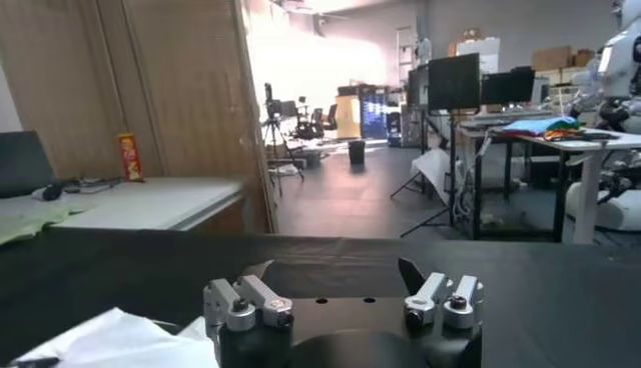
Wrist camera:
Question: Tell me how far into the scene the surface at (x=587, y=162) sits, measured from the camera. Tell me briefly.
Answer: Somewhere near 136 cm.

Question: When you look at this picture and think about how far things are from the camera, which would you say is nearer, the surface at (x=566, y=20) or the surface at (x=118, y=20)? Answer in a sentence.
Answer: The surface at (x=118, y=20) is the nearer one.

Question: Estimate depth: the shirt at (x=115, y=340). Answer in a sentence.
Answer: I'd estimate 40 cm.

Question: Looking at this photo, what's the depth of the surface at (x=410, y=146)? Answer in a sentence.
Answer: The camera is 634 cm from the surface at (x=410, y=146).

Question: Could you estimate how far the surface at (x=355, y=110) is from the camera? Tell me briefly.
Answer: 638 cm, roughly.

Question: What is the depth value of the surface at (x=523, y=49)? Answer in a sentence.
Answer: Its depth is about 603 cm.

